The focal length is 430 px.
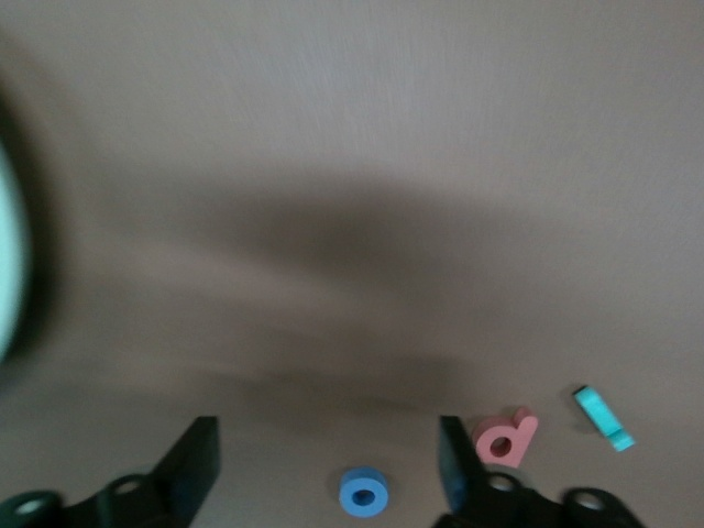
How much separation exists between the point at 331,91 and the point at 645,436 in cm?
22.1

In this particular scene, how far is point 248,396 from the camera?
0.662ft

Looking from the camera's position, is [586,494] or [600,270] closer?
[586,494]

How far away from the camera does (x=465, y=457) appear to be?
0.122m

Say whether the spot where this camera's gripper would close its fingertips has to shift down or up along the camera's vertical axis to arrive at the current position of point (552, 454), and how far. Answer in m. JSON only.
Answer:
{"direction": "down", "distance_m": 0.031}

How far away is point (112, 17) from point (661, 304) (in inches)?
10.08

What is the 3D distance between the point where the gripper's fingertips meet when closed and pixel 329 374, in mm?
37

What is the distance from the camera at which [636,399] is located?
204 millimetres

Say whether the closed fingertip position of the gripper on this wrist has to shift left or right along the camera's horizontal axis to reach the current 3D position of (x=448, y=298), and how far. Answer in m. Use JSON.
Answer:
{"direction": "right", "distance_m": 0.051}

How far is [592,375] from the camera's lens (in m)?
0.200

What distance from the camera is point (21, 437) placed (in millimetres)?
207

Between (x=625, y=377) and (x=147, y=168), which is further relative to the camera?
(x=625, y=377)

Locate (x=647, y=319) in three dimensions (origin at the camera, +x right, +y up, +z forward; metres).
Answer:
(0.133, -0.023, 0.193)

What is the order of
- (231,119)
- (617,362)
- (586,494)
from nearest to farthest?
(586,494)
(231,119)
(617,362)

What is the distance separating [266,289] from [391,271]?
5.5 centimetres

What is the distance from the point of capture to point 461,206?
0.584 ft

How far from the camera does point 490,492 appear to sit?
10.4 centimetres

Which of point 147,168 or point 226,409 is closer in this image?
point 147,168

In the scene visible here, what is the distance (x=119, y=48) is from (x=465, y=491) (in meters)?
0.191

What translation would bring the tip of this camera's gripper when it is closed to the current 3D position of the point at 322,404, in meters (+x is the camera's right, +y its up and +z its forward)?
(-0.005, -0.002, 0.039)

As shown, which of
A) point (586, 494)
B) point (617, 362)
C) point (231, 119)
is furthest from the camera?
point (617, 362)

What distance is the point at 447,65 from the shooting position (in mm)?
163

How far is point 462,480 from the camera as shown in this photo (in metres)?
0.116

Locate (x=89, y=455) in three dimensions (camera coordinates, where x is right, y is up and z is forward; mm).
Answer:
(-132, -93, 210)

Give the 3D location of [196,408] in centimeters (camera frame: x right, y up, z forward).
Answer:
(-7.6, -6.7, 20.3)

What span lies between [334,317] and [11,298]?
12.5 centimetres

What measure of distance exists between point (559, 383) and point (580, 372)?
0.011m
